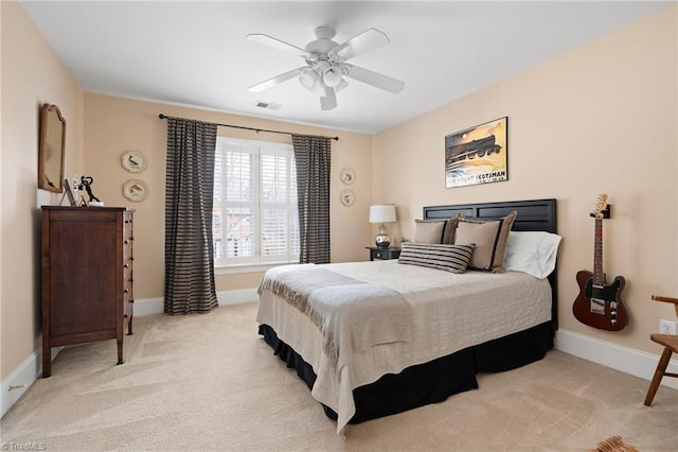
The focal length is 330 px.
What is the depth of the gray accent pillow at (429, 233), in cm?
346.7
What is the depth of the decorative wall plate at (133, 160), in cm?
394.5
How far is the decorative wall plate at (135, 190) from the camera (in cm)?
395.7
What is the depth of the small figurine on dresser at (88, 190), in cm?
294.6
